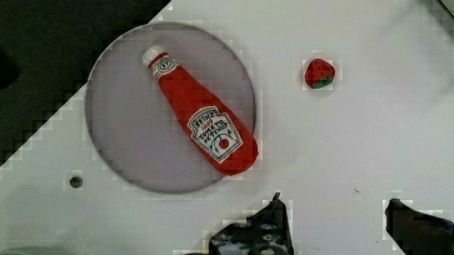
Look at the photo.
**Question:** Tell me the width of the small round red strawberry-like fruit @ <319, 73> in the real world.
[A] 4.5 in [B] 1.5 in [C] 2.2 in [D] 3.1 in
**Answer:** B

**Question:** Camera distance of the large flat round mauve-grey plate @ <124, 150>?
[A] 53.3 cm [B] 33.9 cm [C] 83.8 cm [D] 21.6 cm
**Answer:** A

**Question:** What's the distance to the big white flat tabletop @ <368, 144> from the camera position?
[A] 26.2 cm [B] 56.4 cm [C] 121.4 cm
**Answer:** B

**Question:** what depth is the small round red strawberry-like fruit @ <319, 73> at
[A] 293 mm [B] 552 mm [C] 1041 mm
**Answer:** B

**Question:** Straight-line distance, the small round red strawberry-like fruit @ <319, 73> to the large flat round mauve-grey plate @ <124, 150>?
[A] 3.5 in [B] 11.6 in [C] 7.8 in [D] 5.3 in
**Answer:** B

